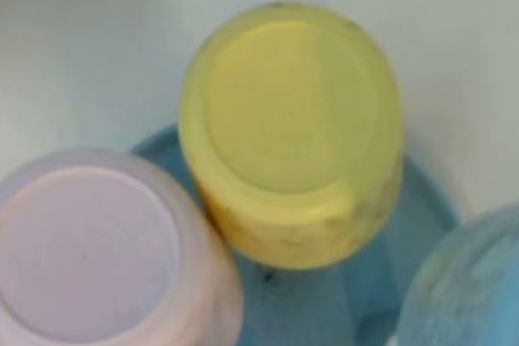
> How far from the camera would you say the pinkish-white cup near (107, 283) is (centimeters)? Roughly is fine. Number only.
18
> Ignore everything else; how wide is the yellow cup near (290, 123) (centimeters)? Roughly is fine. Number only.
6
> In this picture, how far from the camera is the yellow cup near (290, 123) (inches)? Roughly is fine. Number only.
8
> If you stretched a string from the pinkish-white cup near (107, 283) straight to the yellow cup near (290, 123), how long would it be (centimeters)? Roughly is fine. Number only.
6
